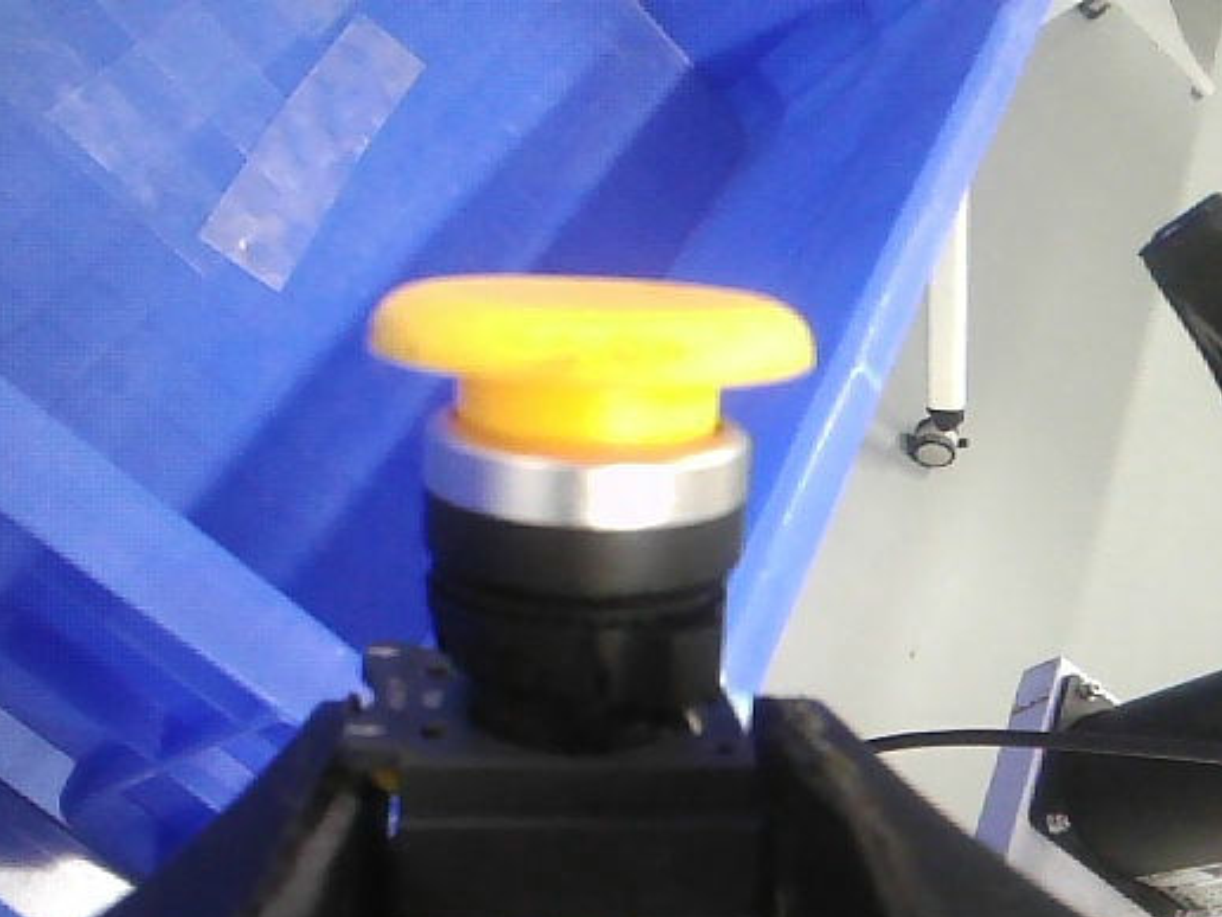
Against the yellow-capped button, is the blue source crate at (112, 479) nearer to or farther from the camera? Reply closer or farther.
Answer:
Farther
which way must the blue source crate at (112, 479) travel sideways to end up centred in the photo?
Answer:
Right
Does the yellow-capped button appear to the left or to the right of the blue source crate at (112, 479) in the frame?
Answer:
Right
